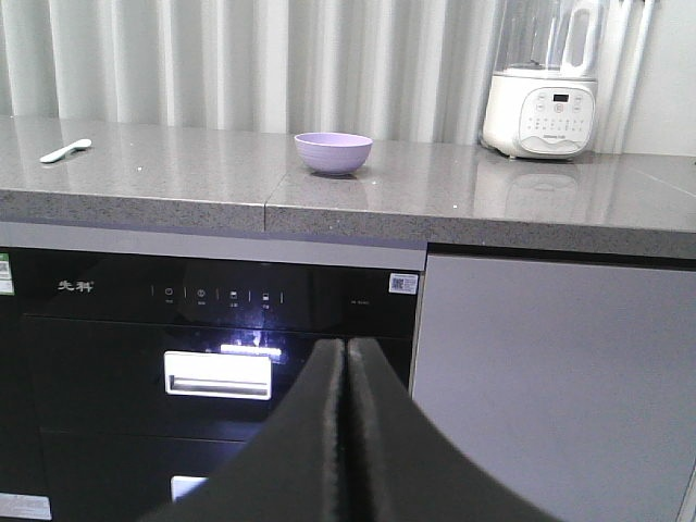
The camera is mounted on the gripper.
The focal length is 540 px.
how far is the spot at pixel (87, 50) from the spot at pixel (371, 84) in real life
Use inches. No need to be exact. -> 28 inches.
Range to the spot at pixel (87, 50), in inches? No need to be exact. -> 53 inches.
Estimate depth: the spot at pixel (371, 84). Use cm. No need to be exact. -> 132 centimeters.
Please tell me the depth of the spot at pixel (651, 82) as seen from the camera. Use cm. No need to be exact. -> 128 centimeters.
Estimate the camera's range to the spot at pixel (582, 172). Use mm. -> 1065 millimeters.
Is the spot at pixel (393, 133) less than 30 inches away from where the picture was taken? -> No.
